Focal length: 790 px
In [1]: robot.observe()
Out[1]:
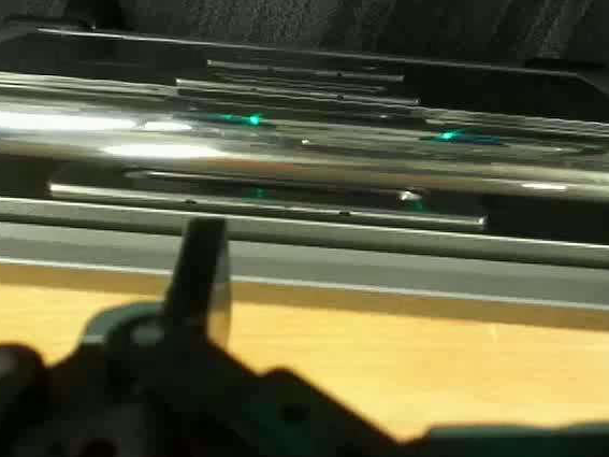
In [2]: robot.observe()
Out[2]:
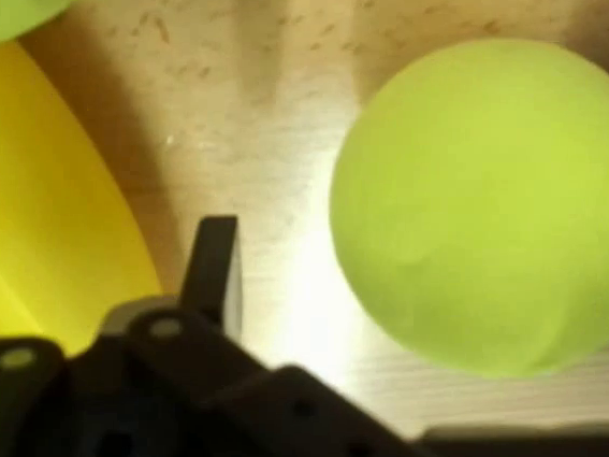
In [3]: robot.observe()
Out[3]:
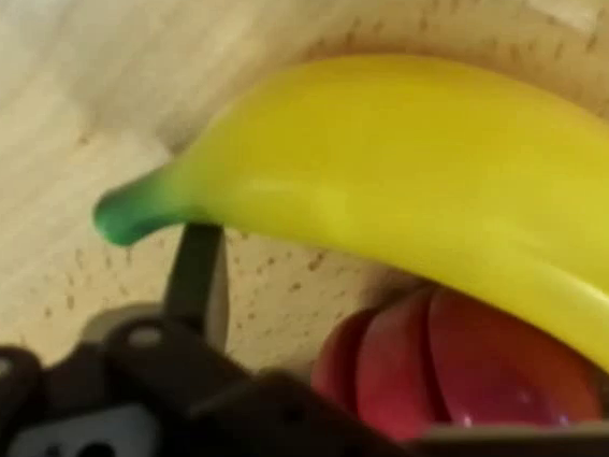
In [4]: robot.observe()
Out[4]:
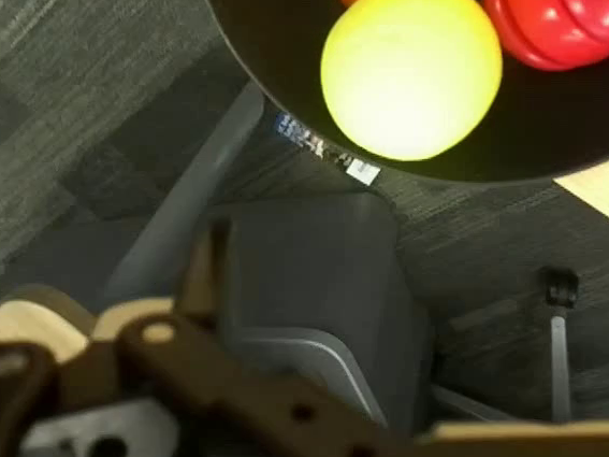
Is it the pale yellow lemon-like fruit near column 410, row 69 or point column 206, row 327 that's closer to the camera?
Point column 206, row 327
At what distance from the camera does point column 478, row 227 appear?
1.312 meters
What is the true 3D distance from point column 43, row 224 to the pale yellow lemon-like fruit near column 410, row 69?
1.490 meters
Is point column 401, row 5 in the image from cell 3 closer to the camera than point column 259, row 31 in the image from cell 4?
Yes
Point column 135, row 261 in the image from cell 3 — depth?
0.179 meters
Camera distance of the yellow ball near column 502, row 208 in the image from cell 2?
0.116 meters
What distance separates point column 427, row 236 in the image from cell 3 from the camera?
0.131 meters
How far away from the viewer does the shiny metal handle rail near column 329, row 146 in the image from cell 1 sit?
0.309 meters
